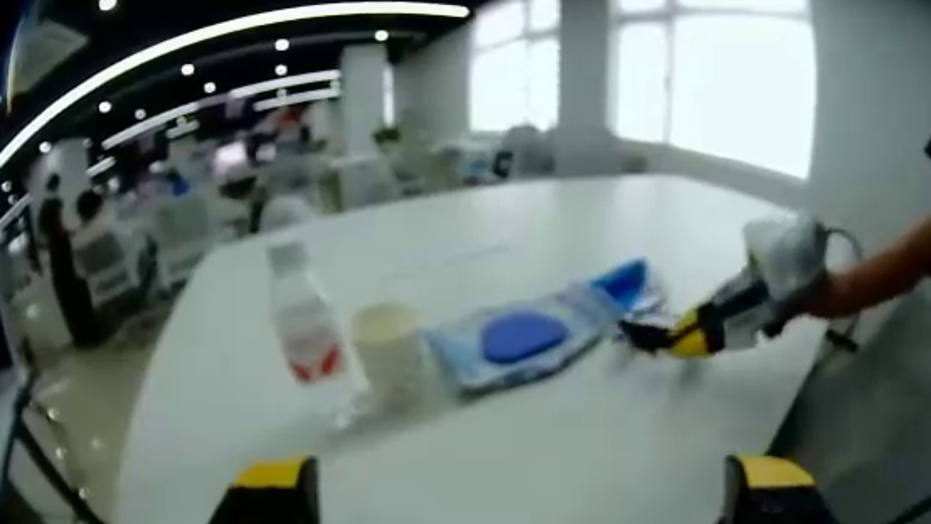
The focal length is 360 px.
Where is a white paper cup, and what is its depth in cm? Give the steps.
Position in the image: (386, 327)
Endpoints: (382, 304), (396, 405)
Size in pixels = sqrt((396 - 382)^2 + (405 - 304)^2) = 102 px
Real size ≈ 9.6 cm
Depth = focal length * real size / size in pixels = 360 * 9.6 / 102 = 33.9 cm
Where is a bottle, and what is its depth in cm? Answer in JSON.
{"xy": [303, 312], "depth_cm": 23.8}
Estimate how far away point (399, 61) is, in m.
4.83
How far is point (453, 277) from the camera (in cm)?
58.3
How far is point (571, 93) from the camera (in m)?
2.79
